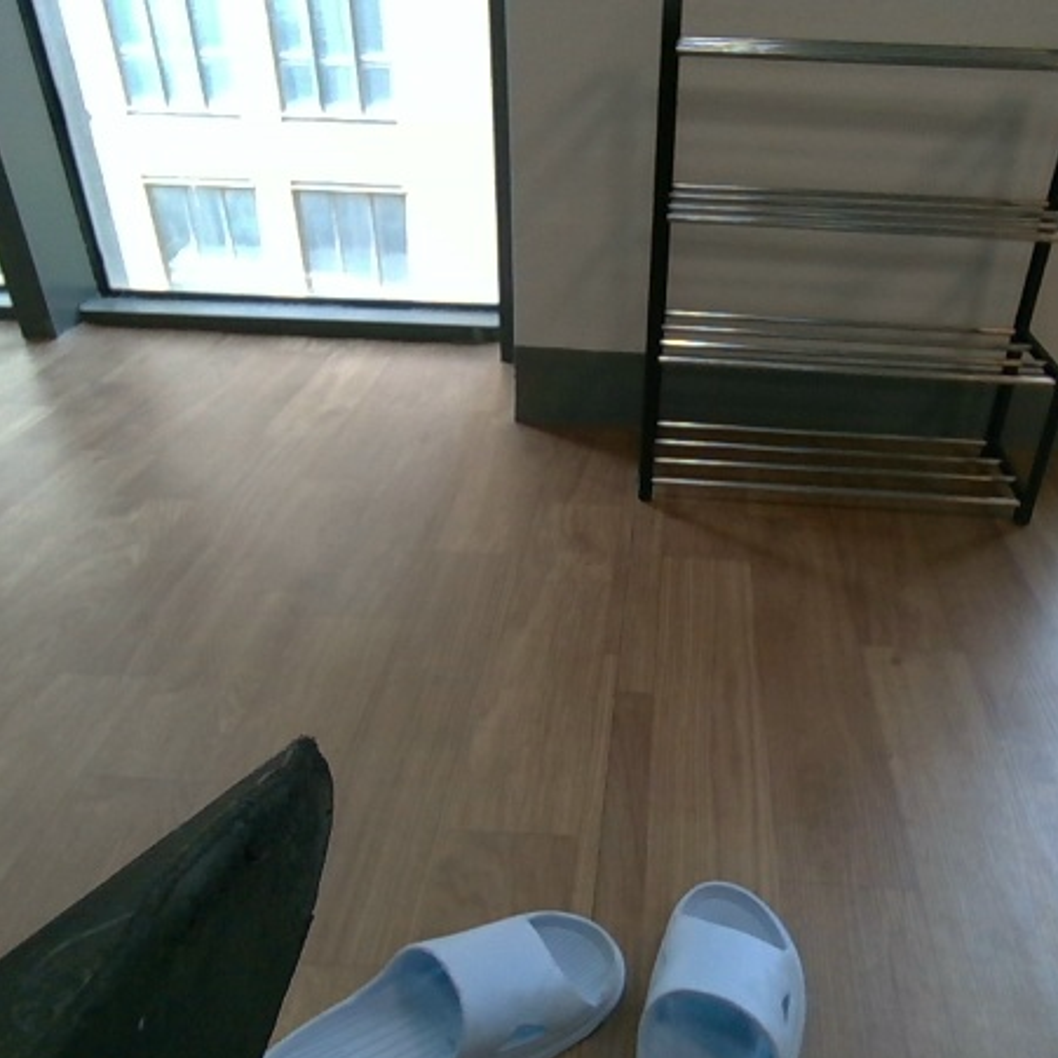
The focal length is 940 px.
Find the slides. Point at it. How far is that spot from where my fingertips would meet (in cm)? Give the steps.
Where the fingertips would meet: pixel (699, 772), depth ~ 10.2 cm
Slides: pixel (721, 1016), depth ~ 60.9 cm
Forward = object depth - fingertip depth = 60.9 - 10.2 = 50.7 cm
Right of the fingertips ~ 5.9 cm
Down from the fingertips ~ 26.8 cm
Total distance = sqrt(forward**2 + right**2 + down**2) = sqrt(50.7**2 + 5.9**2 + 26.8**2) = 57.7 cm
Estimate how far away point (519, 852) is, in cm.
73.5
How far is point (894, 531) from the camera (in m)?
1.19
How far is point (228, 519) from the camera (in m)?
1.21
